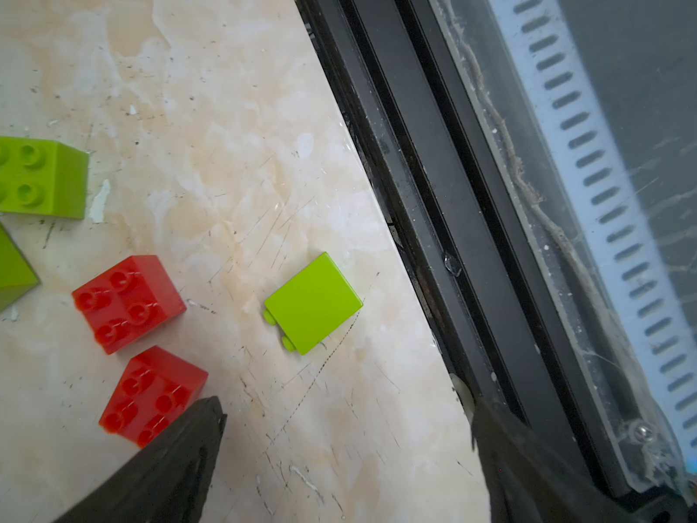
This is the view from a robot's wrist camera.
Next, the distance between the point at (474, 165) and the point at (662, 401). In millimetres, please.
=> About 166 millimetres, straight-line.
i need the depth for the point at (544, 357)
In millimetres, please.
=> Its depth is about 171 millimetres.
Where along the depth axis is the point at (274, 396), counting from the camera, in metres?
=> About 0.158 metres from the camera.
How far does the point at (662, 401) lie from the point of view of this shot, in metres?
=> It's about 0.174 metres away.
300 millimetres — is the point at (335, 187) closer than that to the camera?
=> Yes.
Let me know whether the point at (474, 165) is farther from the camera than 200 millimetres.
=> No.
